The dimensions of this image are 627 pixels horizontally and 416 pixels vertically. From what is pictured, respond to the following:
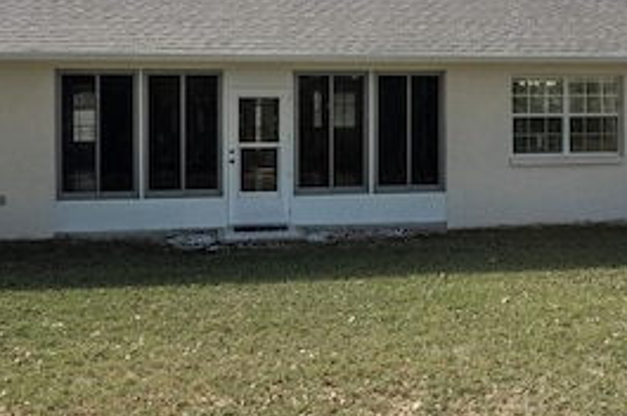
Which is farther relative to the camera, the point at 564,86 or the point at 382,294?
the point at 564,86

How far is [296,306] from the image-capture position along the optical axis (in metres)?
8.99

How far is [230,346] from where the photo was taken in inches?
304

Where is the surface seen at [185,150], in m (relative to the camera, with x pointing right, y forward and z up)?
(-1.81, 13.28, 0.87)

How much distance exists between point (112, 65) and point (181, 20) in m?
1.21

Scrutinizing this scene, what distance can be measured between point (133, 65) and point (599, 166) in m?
7.21

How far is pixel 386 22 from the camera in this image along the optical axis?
13420mm

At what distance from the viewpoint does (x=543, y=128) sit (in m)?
13.6

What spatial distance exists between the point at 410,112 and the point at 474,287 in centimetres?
451

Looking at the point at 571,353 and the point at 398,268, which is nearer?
the point at 571,353

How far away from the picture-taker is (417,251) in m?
11.7

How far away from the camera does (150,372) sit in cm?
713

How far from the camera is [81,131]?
515 inches

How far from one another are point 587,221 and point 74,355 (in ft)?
28.6

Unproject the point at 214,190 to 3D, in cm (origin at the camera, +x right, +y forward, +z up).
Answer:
(-141, 1341, 29)

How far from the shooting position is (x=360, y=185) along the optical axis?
13.6 metres

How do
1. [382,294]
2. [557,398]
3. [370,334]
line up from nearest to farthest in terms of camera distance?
1. [557,398]
2. [370,334]
3. [382,294]

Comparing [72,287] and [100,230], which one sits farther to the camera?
[100,230]

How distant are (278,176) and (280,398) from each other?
23.6 feet

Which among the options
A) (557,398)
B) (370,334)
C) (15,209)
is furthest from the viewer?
(15,209)

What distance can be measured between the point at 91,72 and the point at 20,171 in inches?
65.1

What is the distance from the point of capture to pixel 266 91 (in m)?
13.1

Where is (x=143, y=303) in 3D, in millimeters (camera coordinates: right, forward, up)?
(-1645, 9338, -919)
